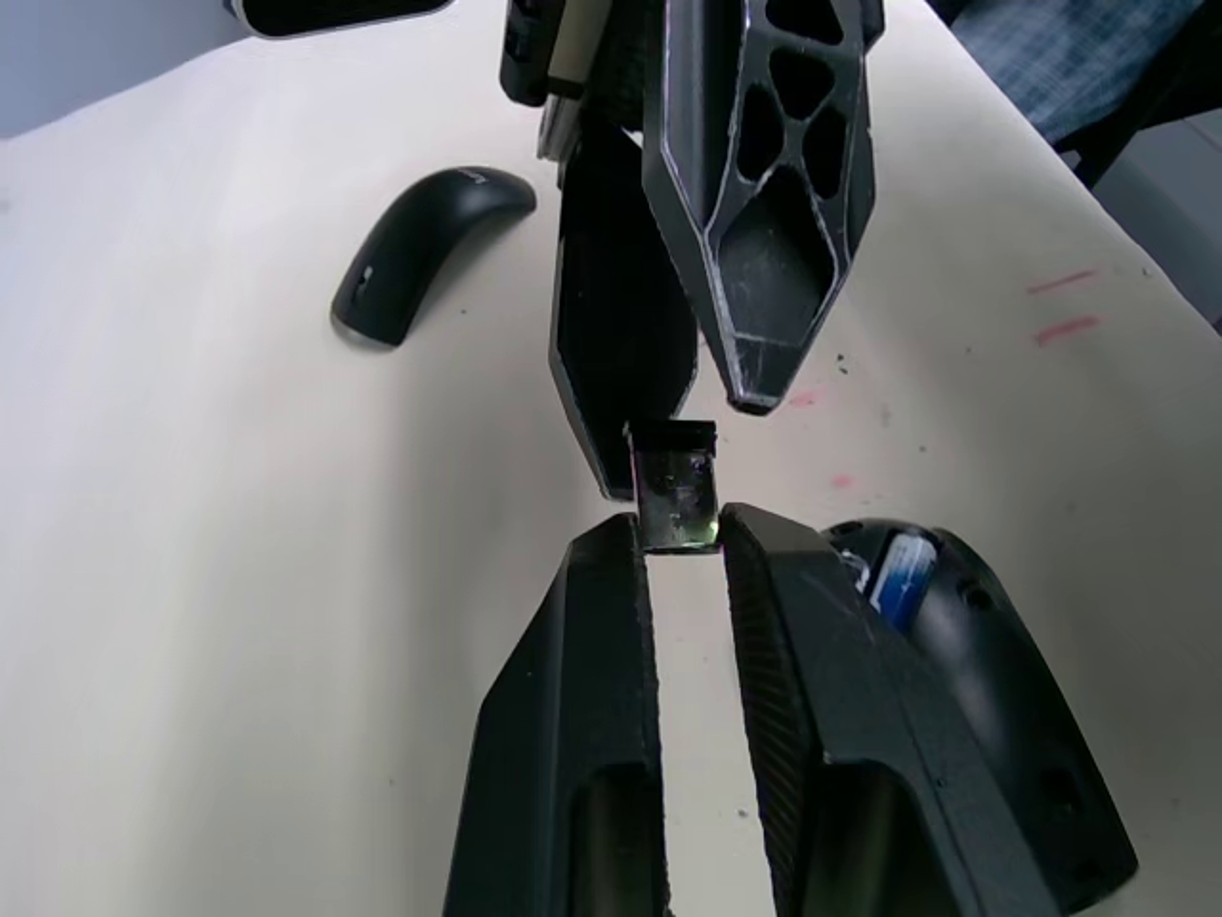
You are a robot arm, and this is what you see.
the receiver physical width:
11 millimetres
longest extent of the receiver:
18 millimetres
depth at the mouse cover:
341 millimetres
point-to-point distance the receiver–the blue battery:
121 millimetres
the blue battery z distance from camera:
196 millimetres
